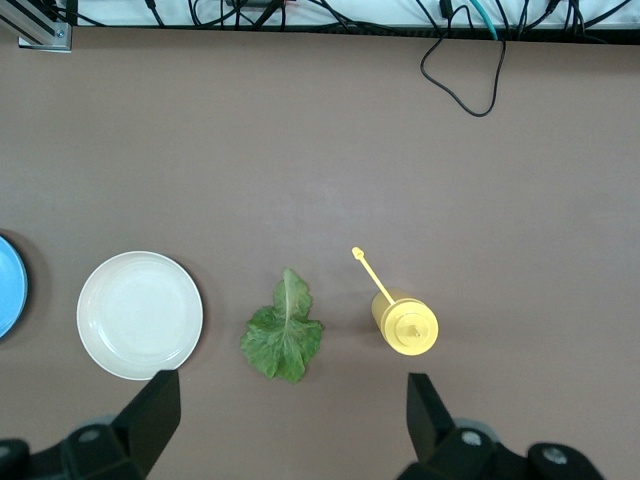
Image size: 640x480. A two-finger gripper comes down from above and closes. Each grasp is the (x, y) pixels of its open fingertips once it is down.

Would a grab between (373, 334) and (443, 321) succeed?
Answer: Yes

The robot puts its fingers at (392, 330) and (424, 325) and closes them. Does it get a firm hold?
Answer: No

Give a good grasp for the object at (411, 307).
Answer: [[376, 324], [435, 312]]

